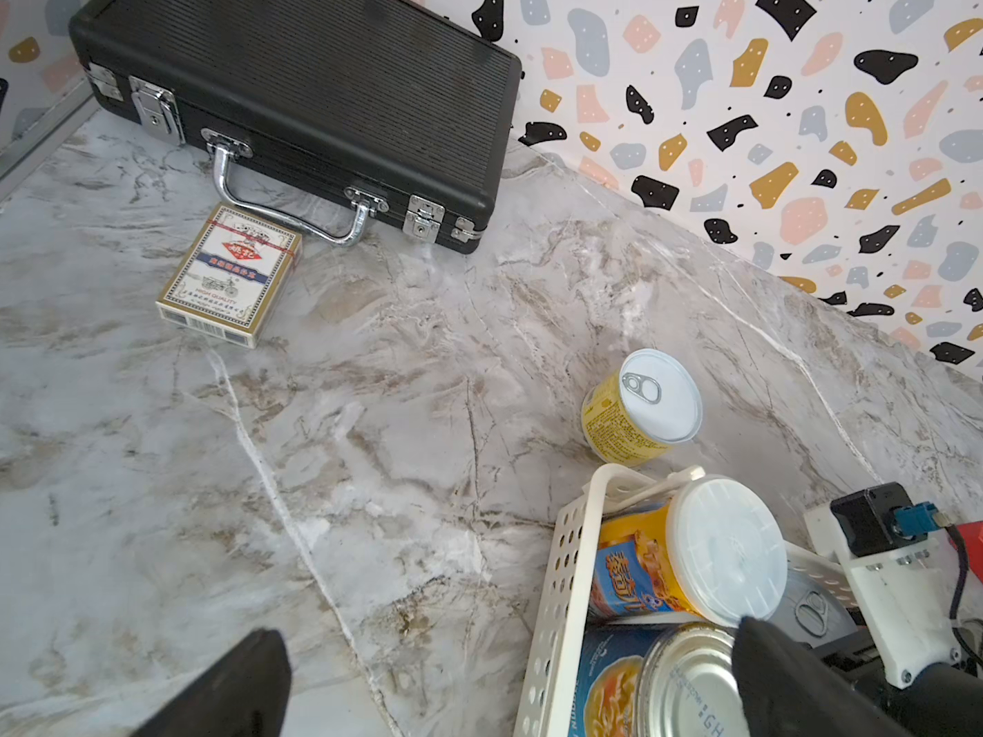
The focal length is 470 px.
distance from camera to the card packet at (228,278) (centimetres)	31.5
sideways offset of the black briefcase at (301,90) from fingertips (centimetres; count right as positive)	-15.6
